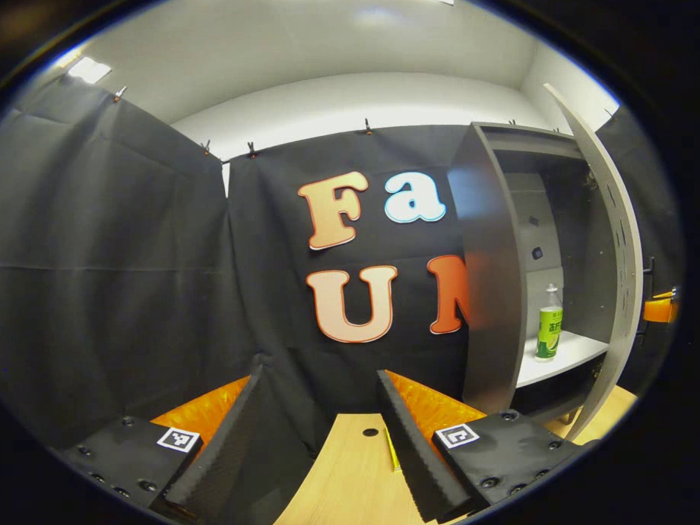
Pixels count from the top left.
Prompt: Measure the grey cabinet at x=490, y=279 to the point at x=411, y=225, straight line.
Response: 4.5 in

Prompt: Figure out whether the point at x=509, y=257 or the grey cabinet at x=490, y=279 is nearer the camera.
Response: The point at x=509, y=257 is closest.

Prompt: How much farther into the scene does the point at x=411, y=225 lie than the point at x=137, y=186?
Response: Roughly 4.6 in.

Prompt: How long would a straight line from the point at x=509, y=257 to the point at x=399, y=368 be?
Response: Just about 6.9 in.

